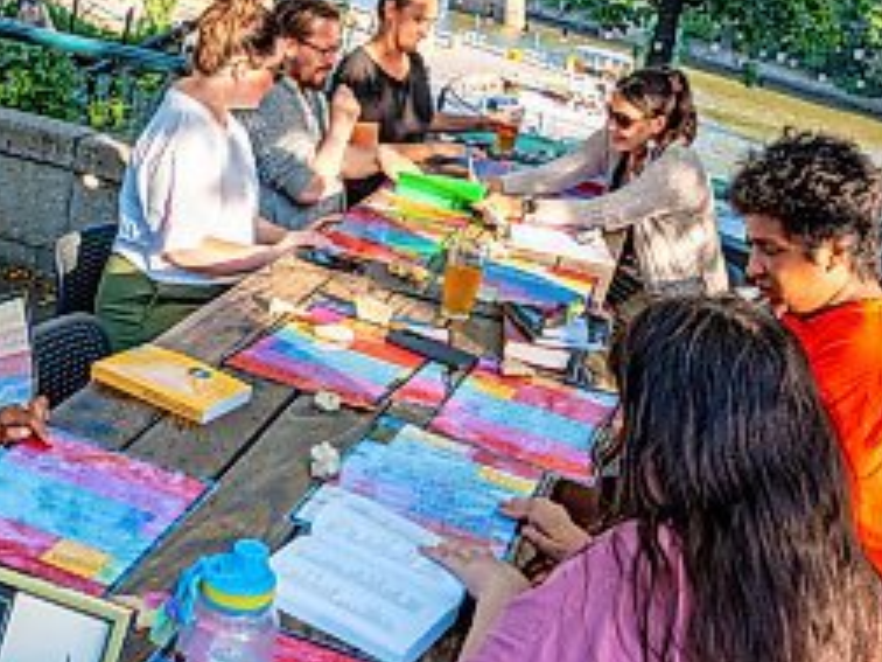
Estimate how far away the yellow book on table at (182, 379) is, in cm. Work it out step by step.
Edges: (109, 355), (237, 409)
Actual span ≈ 30.7 cm
Span in the image = sqrt((237 - 109)^2 + (409 - 355)^2) = 139 px
Focal length ≈ 1230 px
Distance = focal length * actual span / span in the image = 1230 * 30.7 / 139 = 271.7 cm
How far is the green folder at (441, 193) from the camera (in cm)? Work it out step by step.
Edges: (394, 179), (485, 199)
Actual span ≈ 39.9 cm
Span in the image = sqrt((485 - 394)^2 + (199 - 179)^2) = 93 px
Distance = focal length * actual span / span in the image = 1230 * 39.9 / 93 = 527.7 cm
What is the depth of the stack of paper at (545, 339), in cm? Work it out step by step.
Edges: (501, 336), (601, 344)
Actual span ≈ 28.6 cm
Span in the image = sqrt((601 - 501)^2 + (344 - 336)^2) = 100 px
Distance = focal length * actual span / span in the image = 1230 * 28.6 / 100 = 351.8 cm
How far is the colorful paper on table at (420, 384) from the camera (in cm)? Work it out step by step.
Edges: (396, 403), (441, 364)
Actual span ≈ 14.8 cm
Span in the image = sqrt((441 - 396)^2 + (403 - 364)^2) = 60 px
Distance = focal length * actual span / span in the image = 1230 * 14.8 / 60 = 303.4 cm
